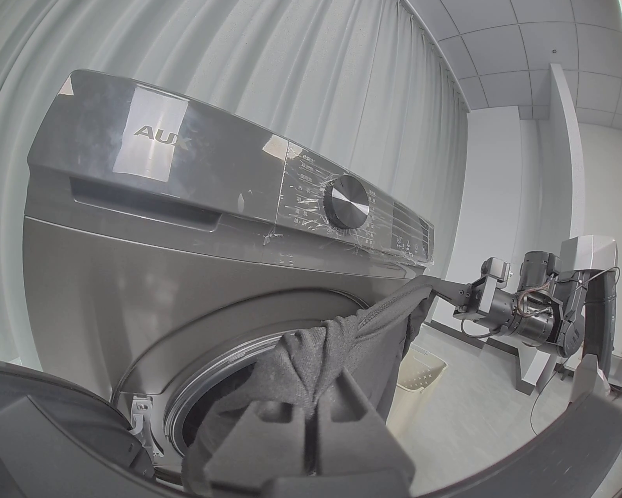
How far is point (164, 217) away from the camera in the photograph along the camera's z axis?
13.2cm

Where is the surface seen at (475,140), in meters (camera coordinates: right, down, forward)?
(2.078, -1.317, 1.898)

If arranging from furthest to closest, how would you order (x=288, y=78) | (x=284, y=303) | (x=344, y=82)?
(x=344, y=82), (x=288, y=78), (x=284, y=303)

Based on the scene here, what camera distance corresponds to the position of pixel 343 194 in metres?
0.21

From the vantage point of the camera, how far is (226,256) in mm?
166

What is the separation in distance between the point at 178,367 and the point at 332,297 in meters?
0.20

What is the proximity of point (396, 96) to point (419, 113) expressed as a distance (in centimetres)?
31.6

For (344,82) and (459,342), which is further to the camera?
(459,342)

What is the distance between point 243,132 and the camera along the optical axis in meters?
0.15

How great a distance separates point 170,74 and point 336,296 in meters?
0.80

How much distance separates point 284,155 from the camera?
0.594ft

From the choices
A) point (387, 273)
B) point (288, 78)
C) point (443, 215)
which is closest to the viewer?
point (387, 273)

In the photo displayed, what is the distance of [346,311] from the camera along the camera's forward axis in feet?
0.95

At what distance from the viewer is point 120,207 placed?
11.1cm

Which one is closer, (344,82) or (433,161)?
(344,82)

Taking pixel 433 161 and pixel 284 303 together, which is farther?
pixel 433 161

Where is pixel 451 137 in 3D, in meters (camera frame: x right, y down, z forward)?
(1.464, -1.126, 1.660)

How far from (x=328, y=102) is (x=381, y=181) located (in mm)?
513

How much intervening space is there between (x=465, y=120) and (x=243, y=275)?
10.670 feet

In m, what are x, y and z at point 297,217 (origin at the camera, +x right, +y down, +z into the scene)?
(-0.013, -0.030, 0.191)

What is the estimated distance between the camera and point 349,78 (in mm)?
828

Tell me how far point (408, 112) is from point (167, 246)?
62.46 inches

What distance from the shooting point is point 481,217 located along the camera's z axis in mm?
1838
